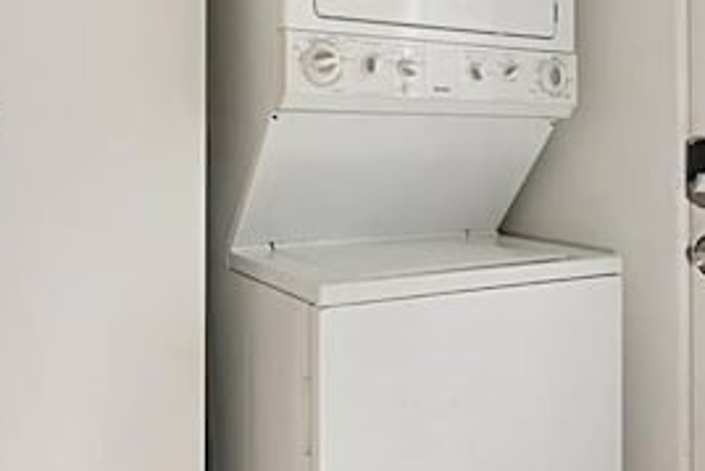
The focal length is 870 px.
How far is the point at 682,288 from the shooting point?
1.80 meters

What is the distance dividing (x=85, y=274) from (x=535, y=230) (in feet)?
3.66

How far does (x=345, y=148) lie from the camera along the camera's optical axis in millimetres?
1822

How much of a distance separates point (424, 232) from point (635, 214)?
521 mm

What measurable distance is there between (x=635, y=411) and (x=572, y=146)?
63 centimetres

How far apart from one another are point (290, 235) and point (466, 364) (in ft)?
1.67

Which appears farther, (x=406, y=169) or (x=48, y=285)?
(x=406, y=169)

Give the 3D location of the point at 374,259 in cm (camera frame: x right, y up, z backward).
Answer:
(5, -5, -185)

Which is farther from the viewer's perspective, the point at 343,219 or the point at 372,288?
the point at 343,219

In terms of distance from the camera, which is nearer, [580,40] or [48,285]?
[48,285]

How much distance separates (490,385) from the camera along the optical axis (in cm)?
173

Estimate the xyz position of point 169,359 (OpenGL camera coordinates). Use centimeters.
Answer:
(-34, -23, -169)

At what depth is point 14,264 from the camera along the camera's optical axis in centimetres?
155

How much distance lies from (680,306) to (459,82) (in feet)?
2.17

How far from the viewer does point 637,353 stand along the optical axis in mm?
1928

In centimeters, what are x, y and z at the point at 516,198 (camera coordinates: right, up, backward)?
(43, 10, -226)

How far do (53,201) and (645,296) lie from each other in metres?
1.22

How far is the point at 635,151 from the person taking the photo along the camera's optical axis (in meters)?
1.88

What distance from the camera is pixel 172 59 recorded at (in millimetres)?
1636

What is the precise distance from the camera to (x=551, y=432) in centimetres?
180

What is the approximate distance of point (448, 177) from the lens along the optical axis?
2029 mm
